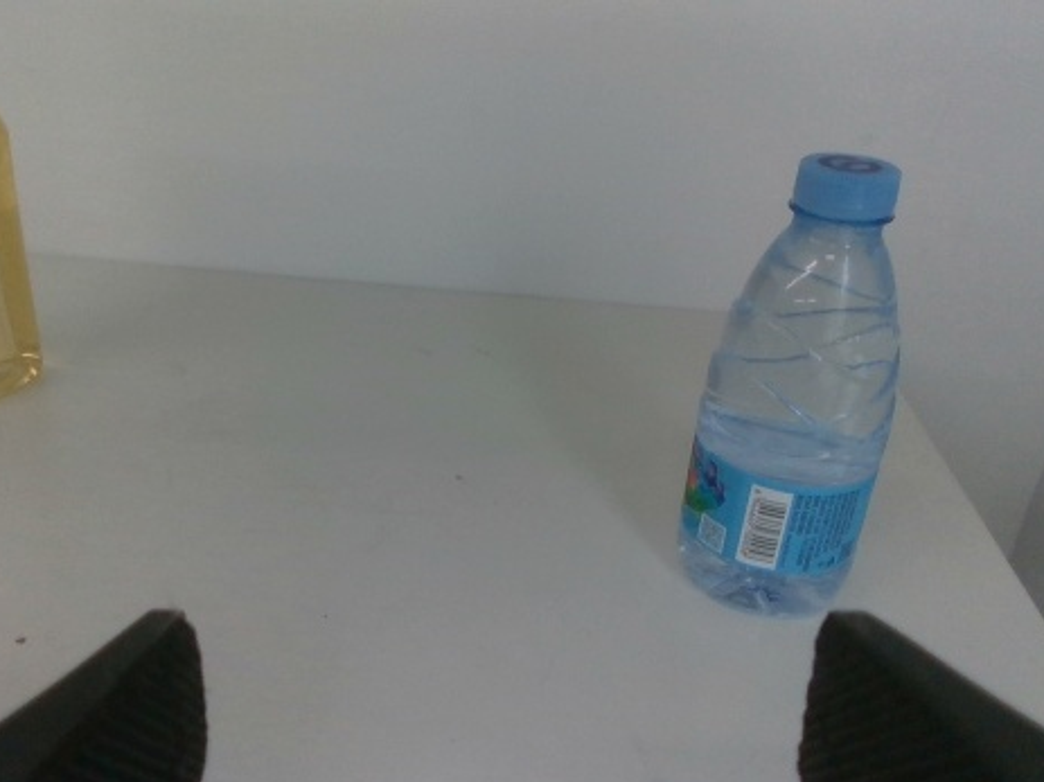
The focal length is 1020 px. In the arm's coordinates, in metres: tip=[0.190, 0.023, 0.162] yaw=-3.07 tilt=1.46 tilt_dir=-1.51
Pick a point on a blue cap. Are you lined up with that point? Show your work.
Blue cap: at (846, 183)
Where the gripper would land if lowered vertically: below the image
Gap right in the image ~ 0.113 m
Gap up in the image ~ 0.222 m
Image right, in the arm's axes = (cos(yaw), sin(yaw)) = (cos(-3.07), sin(-3.07)) = (-0.997, -0.072)
Image up, in the arm's axes = (-sin(yaw), cos(yaw)) = (0.072, -0.997)
Move = gap right * image right + gap up * image up = 0.113 * (-0.997, -0.072) + 0.222 * (0.072, -0.997) = (-0.097, -0.229) m
Goal = tip + move = (0.190, 0.023) + (-0.097, -0.229) = (0.093, -0.206) m
Distance to move = sqrt((-0.097)**2 + (-0.229)**2) = 0.249 m
Lined up (within 0.02 m)? 0.249 >= 0.02, so no
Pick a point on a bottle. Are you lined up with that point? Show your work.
Bottle: at (797, 409)
Where the gripper would land if lowered vertically: below the image
Gap right in the image ~ 0.113 m
Gap up in the image ~ 0.219 m
Image right, in the arm's axes = (cos(yaw), sin(yaw)) = (cos(-3.07), sin(-3.07)) = (-0.997, -0.072)
Image up, in the arm's axes = (-sin(yaw), cos(yaw)) = (0.072, -0.997)
Move = gap right * image right + gap up * image up = 0.113 * (-0.997, -0.072) + 0.219 * (0.072, -0.997) = (-0.097, -0.226) m
Goal = tip + move = (0.190, 0.023) + (-0.097, -0.226) = (0.093, -0.203) m
Distance to move = sqrt((-0.097)**2 + (-0.226)**2) = 0.246 m
Lined up (within 0.02 m)? 0.246 >= 0.02, so no
